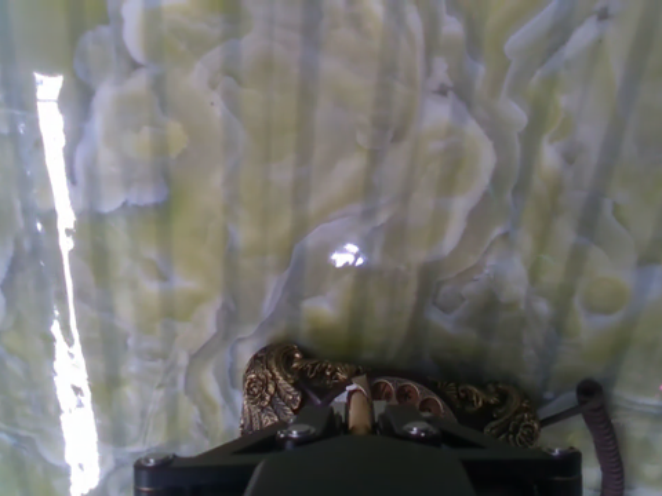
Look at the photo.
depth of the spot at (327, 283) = 37.9 centimetres
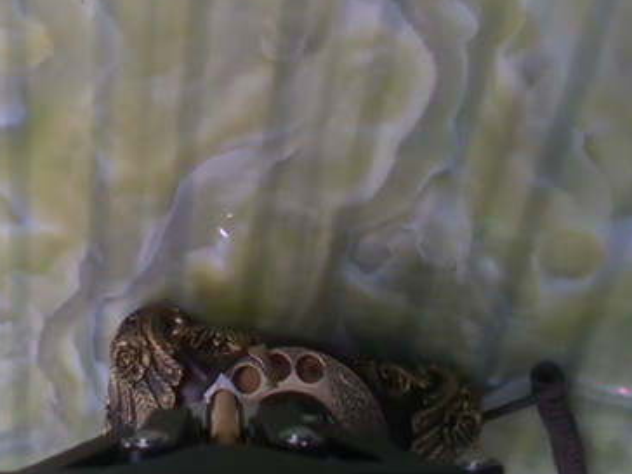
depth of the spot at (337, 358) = 33.5 centimetres
